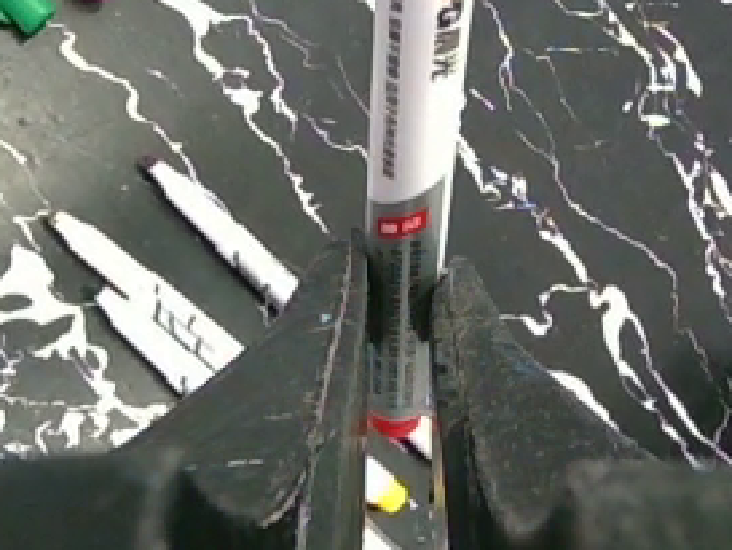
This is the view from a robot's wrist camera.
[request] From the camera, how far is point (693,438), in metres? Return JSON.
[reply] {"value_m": 0.395}
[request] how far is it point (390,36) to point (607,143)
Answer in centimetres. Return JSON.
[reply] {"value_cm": 31.1}
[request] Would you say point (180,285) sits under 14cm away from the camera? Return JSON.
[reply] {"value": false}
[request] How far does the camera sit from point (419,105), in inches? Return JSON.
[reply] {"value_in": 4.4}
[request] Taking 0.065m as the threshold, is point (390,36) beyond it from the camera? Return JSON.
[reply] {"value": true}
